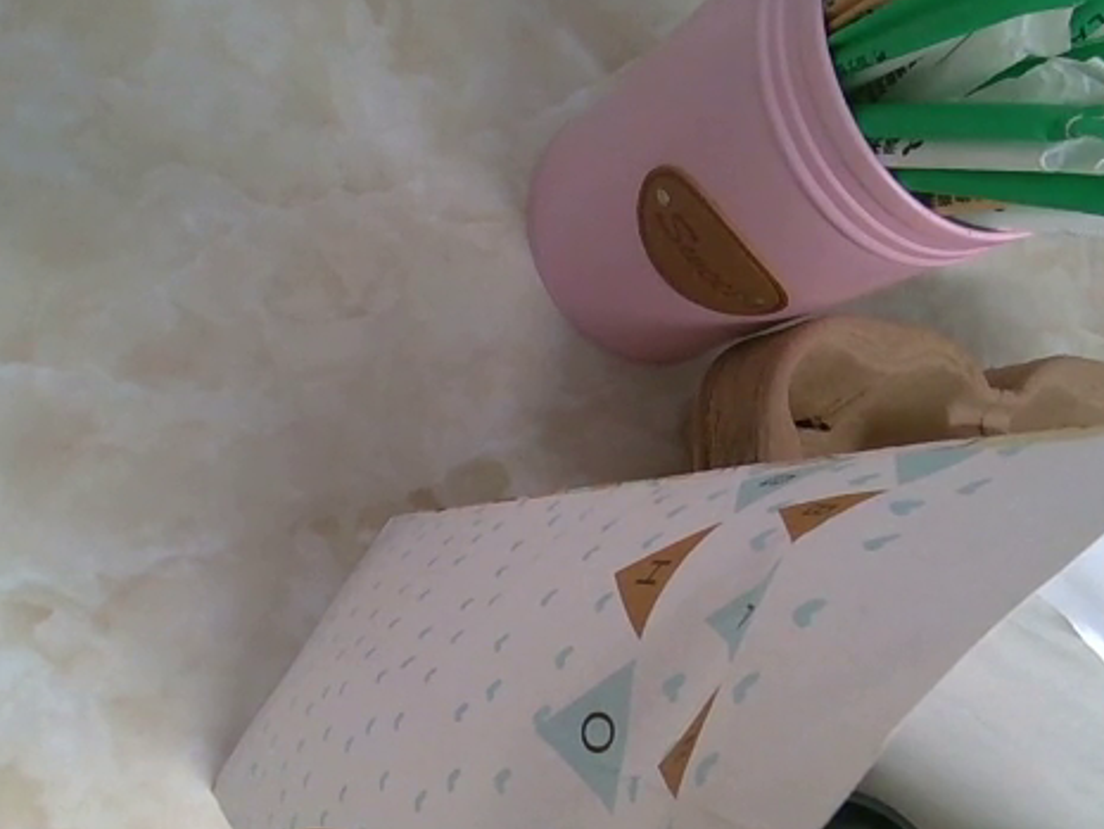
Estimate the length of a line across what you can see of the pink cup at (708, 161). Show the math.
Physical span ~ 9.5 cm
Opposite edges: (638, 63), (813, 309)
Span in pixels = sqrt((813 - 638)**2 + (309 - 63)**2) = 302 px
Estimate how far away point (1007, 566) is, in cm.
7.8
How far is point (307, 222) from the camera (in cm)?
32.2
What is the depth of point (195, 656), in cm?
30.2
